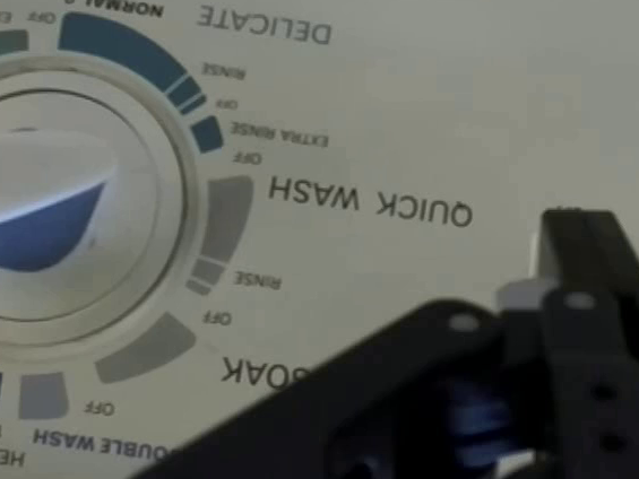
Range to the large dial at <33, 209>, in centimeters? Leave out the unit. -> 16.9
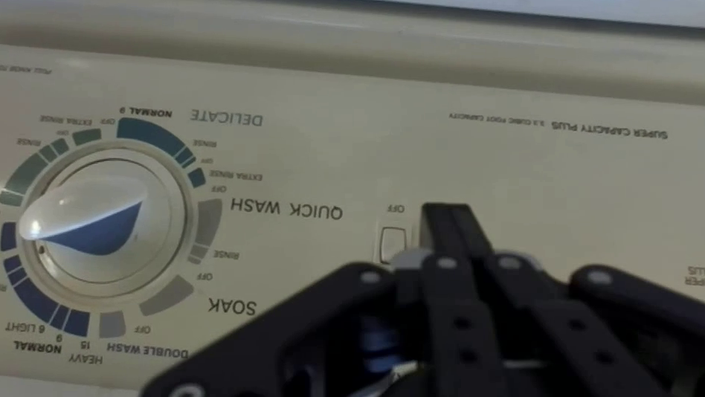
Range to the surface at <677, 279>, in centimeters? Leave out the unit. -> 22.6
